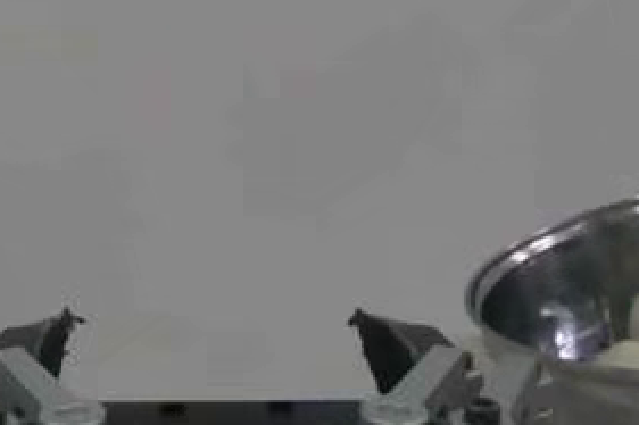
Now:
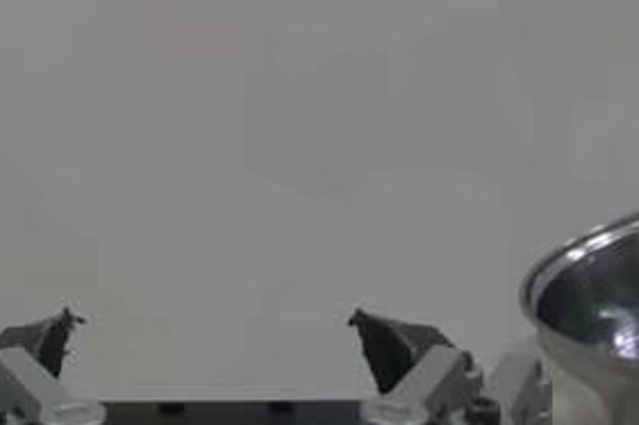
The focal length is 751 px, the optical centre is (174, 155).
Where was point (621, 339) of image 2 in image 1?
[562, 338]
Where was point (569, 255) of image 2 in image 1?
[513, 258]
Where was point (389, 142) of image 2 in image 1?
[349, 144]
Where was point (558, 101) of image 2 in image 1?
[511, 105]
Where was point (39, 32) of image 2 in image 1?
[5, 35]
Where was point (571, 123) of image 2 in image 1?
[524, 127]
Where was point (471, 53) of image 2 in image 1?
[428, 58]
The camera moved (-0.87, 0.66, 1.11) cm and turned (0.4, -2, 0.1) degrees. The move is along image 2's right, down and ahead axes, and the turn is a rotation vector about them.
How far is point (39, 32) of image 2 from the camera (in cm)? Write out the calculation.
Match in image 1: (5, 35)
Lens distortion: small
Without the rotation = (5, 35) rotated by (-0.4, 2, -0.1) degrees = (32, 41)
Disparity in y = 41 − 32 = 9 px, too small to triangulate
Depth by eye ≈ 67.4 cm
